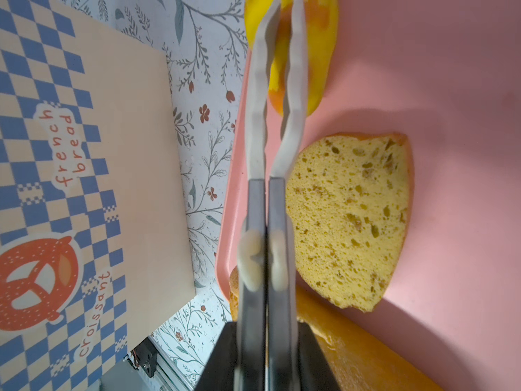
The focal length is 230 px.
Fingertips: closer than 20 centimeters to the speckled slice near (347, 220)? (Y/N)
Y
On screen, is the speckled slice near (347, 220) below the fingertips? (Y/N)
N
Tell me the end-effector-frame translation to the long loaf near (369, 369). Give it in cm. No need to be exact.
7 centimeters right, 7 centimeters down, 2 centimeters forward
